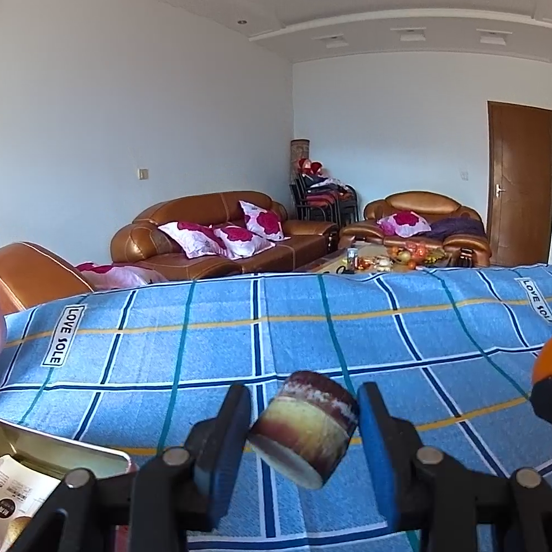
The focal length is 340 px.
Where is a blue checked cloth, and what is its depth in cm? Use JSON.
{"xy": [213, 348], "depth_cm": 32.5}
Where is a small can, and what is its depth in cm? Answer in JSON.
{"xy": [305, 436], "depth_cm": 9.9}
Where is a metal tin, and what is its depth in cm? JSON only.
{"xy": [53, 445], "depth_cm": 15.7}
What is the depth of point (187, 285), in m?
0.394
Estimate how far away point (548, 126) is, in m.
2.865
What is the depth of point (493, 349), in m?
0.327
